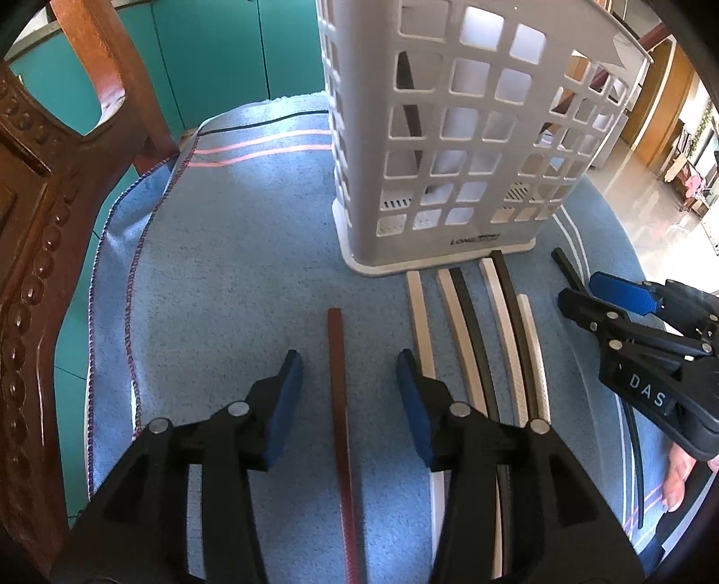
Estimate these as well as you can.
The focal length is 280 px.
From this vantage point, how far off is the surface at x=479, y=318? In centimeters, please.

It's roughly 13.1 centimeters from the lens.

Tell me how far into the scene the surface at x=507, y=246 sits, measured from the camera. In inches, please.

Depth: 5.9 inches.

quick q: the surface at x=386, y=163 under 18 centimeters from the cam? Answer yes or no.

Yes

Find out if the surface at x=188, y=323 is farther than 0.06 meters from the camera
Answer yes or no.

Yes

